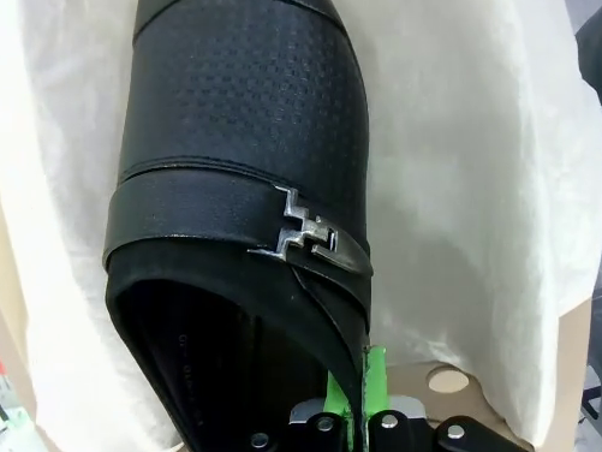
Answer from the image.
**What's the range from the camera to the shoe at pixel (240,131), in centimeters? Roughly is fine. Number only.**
12

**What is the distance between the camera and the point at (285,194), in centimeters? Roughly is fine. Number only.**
12

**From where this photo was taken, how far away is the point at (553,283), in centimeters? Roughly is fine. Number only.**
15

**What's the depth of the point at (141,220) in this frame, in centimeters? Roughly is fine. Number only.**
11

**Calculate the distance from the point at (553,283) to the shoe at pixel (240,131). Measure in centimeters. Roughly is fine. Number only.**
13

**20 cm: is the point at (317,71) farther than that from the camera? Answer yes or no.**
No.

